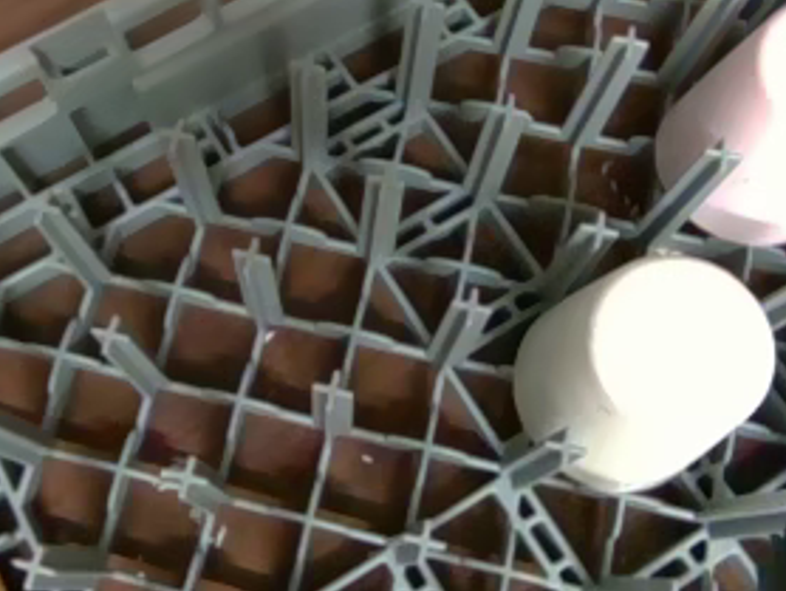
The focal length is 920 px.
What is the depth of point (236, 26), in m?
0.383
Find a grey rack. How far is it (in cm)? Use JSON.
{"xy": [204, 241], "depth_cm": 39.9}
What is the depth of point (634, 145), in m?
0.407
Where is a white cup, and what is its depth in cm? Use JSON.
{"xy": [643, 360], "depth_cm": 27.9}
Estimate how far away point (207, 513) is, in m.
0.358
